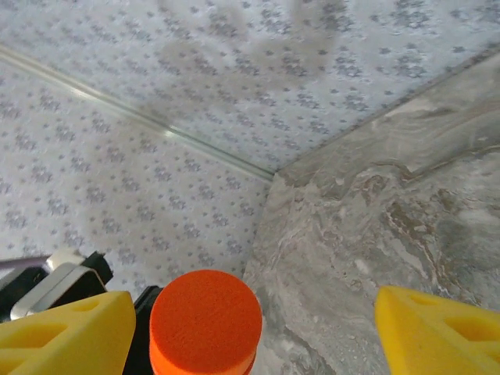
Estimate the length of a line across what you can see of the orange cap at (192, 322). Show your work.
Real span ≈ 4.8 cm
Edge pixels: (150, 322), (262, 322)
Span in pixels = 262 − 150 = 112 px
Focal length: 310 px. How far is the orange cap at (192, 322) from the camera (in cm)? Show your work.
Depth = focal length × real span ÷ span in pixels = 310 × 4.8 ÷ 112 = 13.3 cm
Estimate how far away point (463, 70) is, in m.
0.381
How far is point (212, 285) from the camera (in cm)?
14.5
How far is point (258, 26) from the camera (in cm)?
45.1
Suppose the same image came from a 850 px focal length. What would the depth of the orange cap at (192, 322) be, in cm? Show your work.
Depth = focal length × real span ÷ span in pixels = 850 × 4.8 ÷ 112 = 36.4 cm
